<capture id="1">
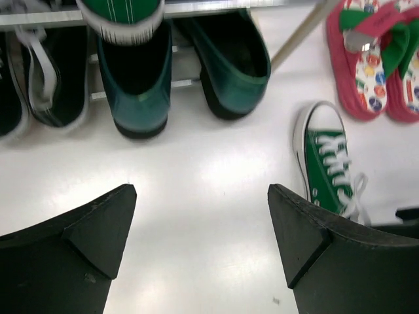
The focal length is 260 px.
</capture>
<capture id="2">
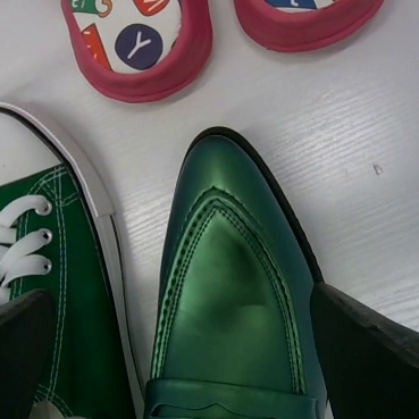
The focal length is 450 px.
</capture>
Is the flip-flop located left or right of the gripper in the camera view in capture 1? Right
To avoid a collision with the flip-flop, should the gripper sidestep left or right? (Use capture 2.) Right
